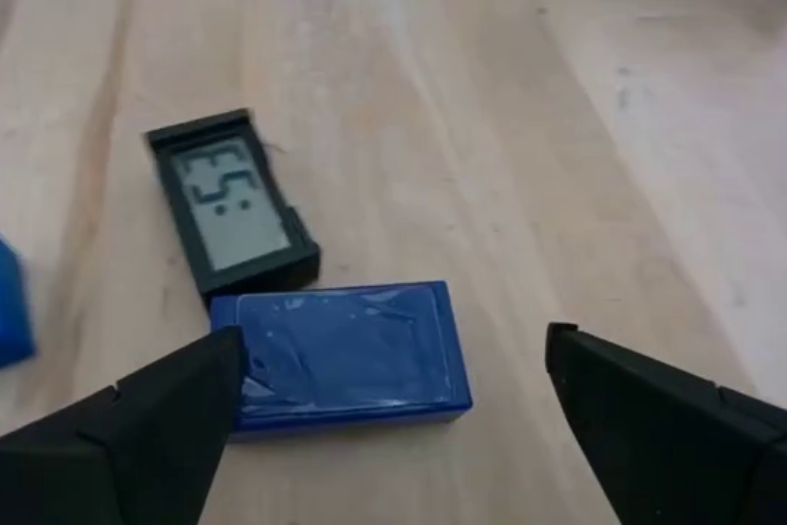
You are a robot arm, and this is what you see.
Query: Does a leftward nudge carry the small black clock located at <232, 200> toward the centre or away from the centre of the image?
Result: Away from the centre
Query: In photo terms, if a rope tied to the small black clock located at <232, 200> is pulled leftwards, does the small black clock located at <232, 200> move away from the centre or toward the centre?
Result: Away from the centre
